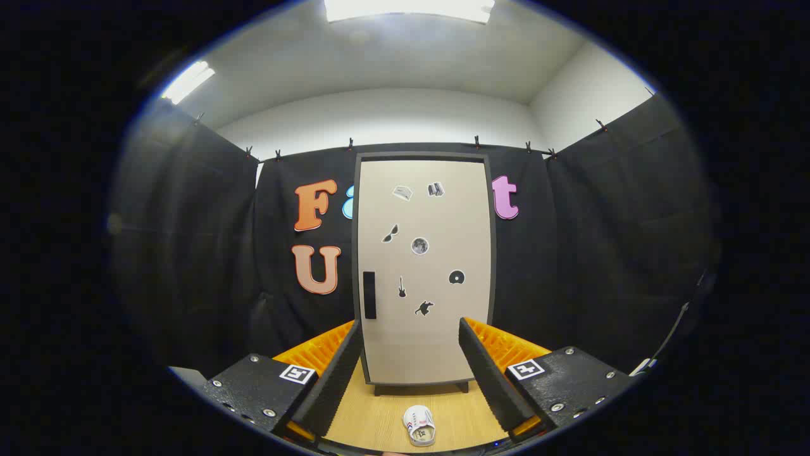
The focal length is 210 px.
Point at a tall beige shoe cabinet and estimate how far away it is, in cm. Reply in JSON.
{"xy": [423, 272], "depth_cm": 50.7}
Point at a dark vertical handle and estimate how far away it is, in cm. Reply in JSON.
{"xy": [370, 294], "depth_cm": 48.2}
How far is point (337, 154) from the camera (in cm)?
111.3
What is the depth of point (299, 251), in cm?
102.1
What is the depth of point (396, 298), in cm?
50.0
